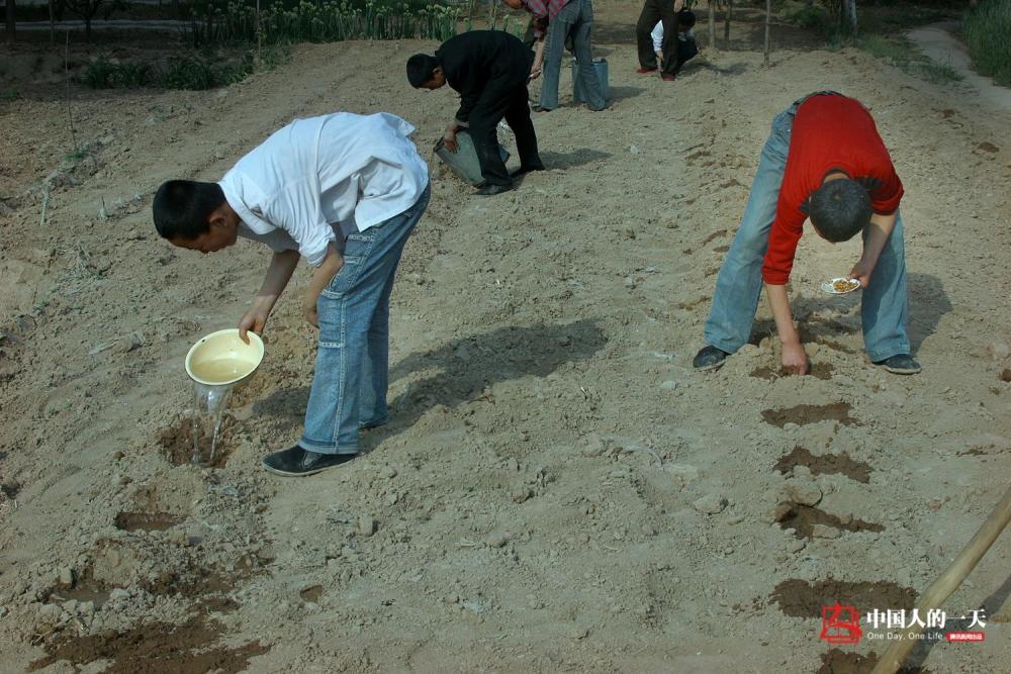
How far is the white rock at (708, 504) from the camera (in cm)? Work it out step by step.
Endpoints: (693, 504), (728, 502)
Actual span: about 13.8 cm
Span in the image = sqrt((728 - 693)^2 + (504 - 502)^2) = 35 px
Focal length: about 1060 px
Depth = focal length * actual span / span in the image = 1060 * 13.8 / 35 = 417.9 cm
